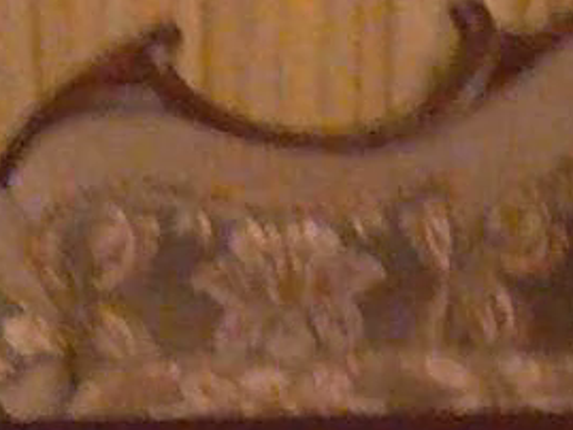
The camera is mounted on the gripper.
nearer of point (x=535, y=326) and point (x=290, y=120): Point (x=535, y=326).
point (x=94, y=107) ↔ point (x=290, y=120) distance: 70 centimetres.
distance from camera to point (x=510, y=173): 156 centimetres.
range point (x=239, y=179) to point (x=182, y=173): 10 centimetres.
